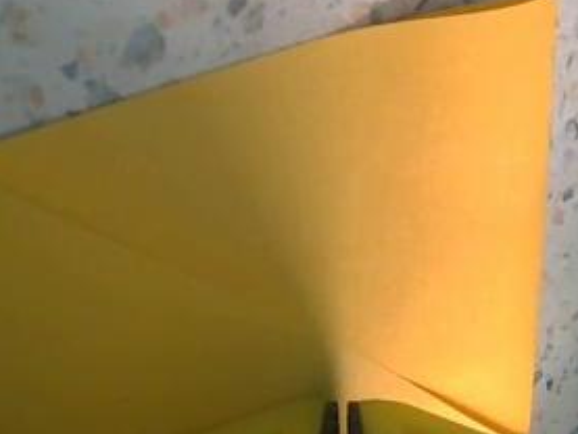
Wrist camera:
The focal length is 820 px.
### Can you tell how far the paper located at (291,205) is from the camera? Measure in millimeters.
~78 mm.

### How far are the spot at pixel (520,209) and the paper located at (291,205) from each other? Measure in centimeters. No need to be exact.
~4 cm.

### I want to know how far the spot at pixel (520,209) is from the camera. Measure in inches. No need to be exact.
~4 in.

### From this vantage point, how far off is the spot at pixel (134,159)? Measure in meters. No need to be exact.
~0.07 m.

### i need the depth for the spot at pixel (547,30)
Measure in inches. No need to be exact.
~4 in.

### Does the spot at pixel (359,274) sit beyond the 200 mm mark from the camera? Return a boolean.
False

